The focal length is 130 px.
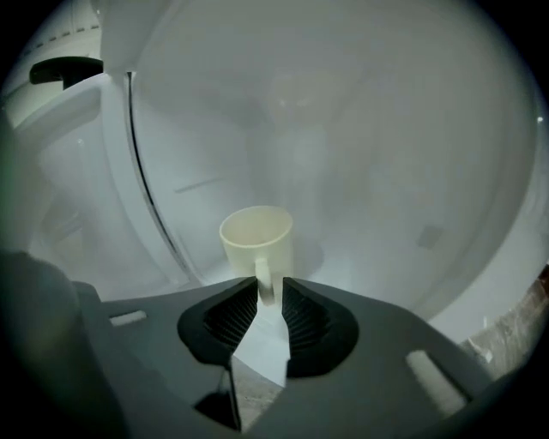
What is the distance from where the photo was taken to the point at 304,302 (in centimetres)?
7.0

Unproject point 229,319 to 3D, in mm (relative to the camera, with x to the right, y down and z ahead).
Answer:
(-25, 59, 61)

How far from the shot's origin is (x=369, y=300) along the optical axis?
0.059m

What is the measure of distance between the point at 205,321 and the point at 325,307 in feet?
0.190

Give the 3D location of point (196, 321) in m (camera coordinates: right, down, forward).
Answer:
(-0.033, 0.045, 0.042)

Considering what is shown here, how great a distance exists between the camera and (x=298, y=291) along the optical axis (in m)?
0.077

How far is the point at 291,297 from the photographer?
86mm

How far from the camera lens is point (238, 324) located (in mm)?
68

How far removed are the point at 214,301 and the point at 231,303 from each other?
10 millimetres

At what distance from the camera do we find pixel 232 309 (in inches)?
2.53

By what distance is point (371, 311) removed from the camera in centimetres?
4.8

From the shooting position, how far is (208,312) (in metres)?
0.050
